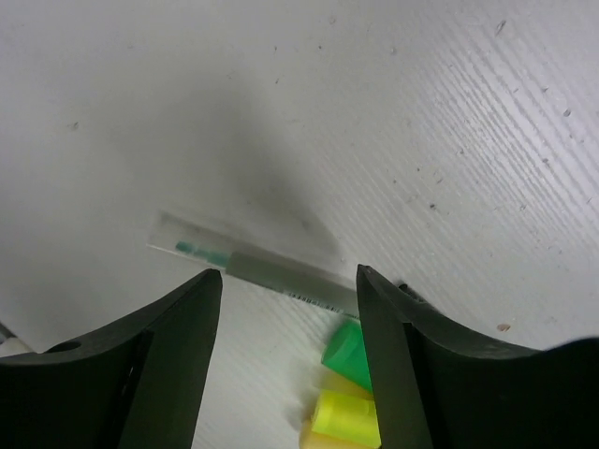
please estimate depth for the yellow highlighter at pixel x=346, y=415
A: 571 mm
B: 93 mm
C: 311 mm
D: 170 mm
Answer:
D
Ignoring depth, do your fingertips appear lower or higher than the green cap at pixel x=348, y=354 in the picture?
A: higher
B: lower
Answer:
A
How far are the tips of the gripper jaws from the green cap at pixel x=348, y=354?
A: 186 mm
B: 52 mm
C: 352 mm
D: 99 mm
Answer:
B
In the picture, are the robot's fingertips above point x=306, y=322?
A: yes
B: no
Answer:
A
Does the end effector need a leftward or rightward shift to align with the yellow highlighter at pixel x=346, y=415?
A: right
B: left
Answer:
A
